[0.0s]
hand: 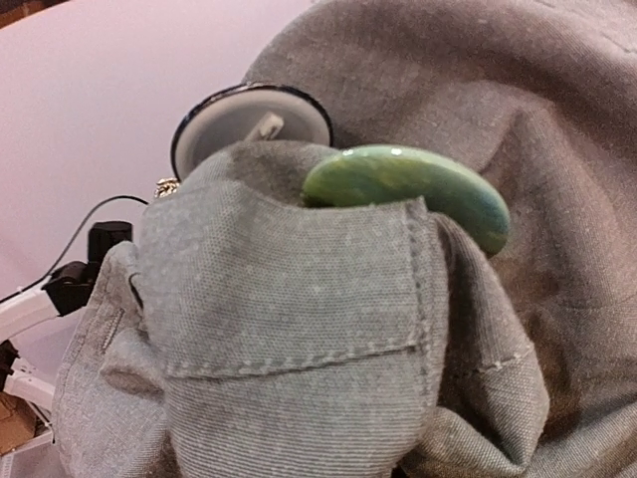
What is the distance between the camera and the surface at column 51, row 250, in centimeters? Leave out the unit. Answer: 54.9
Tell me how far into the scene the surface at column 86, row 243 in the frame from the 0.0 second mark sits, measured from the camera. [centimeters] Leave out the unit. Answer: 57.6
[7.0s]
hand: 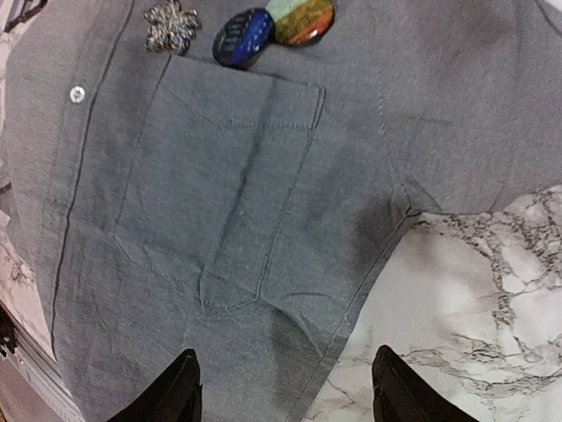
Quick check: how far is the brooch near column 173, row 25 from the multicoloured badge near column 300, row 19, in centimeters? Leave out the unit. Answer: 8.8
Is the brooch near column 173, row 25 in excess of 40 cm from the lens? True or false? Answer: false
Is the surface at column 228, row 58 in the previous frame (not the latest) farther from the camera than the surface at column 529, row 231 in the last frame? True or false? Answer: true
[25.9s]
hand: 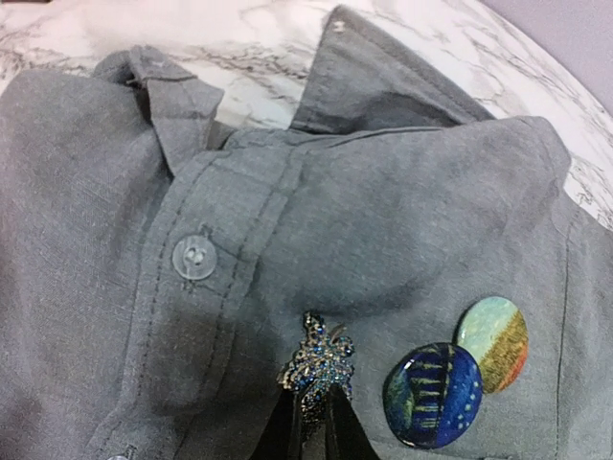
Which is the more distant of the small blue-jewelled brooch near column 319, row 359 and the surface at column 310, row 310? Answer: surface at column 310, row 310
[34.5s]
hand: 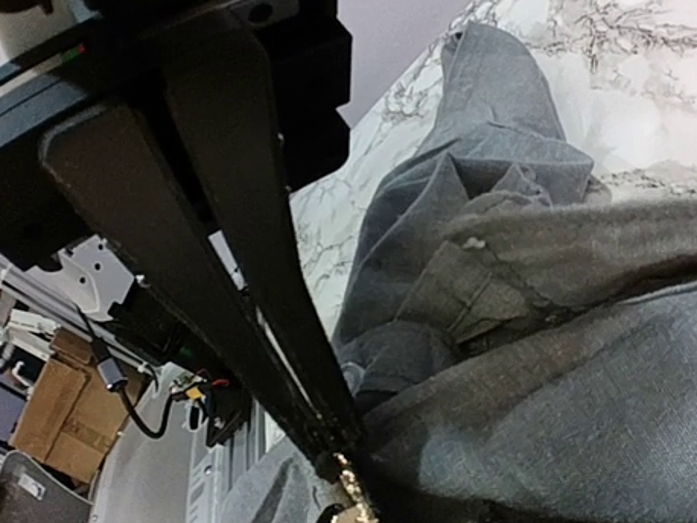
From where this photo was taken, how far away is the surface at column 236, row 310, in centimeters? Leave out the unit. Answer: 8.7
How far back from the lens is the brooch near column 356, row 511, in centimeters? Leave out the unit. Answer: 8.1
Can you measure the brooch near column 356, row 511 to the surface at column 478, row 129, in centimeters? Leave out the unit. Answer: 22.3
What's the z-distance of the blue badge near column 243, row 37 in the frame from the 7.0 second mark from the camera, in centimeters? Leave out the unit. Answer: 15.8
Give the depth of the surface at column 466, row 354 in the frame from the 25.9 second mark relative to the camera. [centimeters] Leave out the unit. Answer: 10.9
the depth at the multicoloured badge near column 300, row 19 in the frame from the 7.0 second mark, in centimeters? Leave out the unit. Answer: 14.9
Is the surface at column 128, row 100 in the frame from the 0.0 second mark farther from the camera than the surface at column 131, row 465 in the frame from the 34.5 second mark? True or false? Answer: false
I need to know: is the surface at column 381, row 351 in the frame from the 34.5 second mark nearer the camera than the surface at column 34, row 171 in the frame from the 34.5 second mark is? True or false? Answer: false
